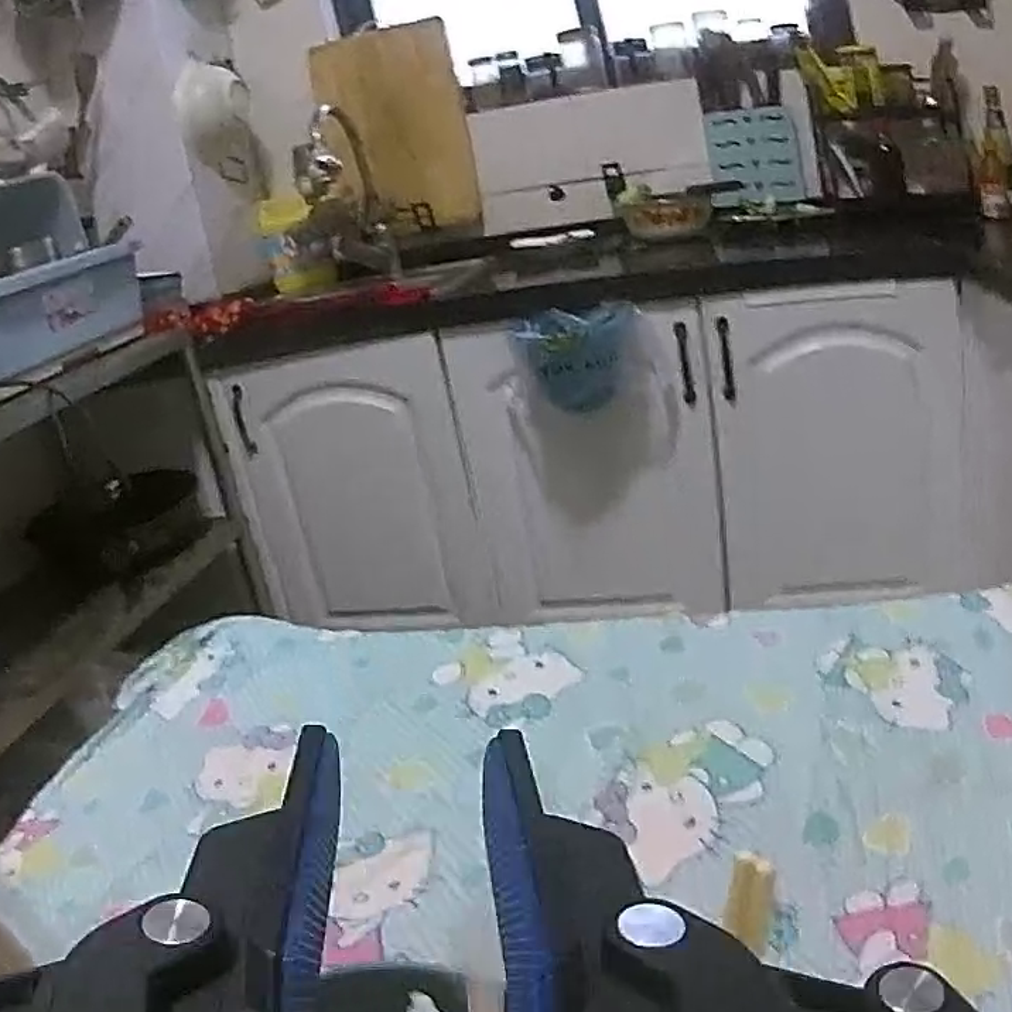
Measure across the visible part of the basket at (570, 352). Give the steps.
Actual size: about 14.9 cm
Edge pixels: (570, 312), (583, 413)
Size in pixels = sqrt((583 - 570)^2 + (413 - 312)^2) = 102 px
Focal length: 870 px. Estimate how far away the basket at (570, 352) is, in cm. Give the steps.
Distance from the camera = focal length * actual size / size in pixels = 870 * 14.9 / 102 = 127.1 cm
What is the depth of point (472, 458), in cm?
141.6
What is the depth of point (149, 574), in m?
1.378
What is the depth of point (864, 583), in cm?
129.4
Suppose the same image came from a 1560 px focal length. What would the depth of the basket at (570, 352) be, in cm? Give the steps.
Distance from the camera = focal length * actual size / size in pixels = 1560 * 14.9 / 102 = 227.9 cm
